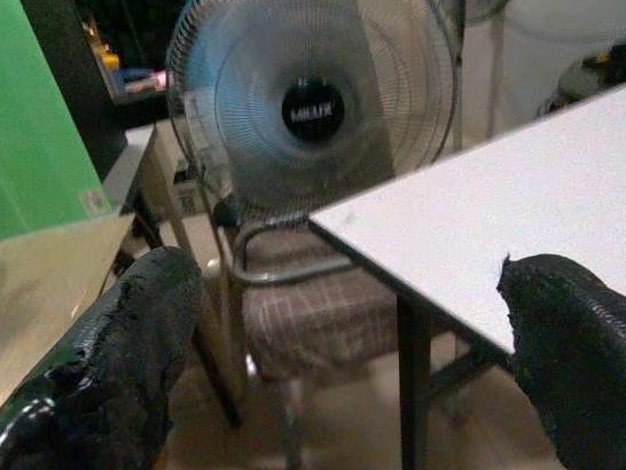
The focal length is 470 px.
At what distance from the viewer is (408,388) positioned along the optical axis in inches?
17.89

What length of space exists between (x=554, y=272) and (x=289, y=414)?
86.0cm

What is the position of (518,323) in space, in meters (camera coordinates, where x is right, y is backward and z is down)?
(0.042, -0.093, 0.018)

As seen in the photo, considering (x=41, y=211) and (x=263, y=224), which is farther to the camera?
(x=263, y=224)

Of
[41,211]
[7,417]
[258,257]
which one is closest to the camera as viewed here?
[7,417]

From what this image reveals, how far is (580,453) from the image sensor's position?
7.4cm

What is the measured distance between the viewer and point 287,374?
75.2cm

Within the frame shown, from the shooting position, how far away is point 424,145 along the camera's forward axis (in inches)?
30.81

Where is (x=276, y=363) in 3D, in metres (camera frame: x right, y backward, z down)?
(-0.057, -0.740, 0.206)

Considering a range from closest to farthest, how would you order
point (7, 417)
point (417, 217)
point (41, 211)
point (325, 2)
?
point (7, 417) < point (417, 217) < point (41, 211) < point (325, 2)

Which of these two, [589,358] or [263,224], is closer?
[589,358]

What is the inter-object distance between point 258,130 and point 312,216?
13.83 inches

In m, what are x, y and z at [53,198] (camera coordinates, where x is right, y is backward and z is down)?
(-0.289, -0.520, -0.040)

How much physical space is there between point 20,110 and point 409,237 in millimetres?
408

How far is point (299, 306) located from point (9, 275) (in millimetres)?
405

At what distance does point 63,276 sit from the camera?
17.34 inches

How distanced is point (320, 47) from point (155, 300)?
0.681 meters

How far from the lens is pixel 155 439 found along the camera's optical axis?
0.243ft

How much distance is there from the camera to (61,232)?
1.696 feet

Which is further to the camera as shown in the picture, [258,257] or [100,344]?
[258,257]

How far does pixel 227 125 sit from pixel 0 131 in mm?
329

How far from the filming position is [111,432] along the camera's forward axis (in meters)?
0.064

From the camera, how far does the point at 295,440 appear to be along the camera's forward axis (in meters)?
0.904
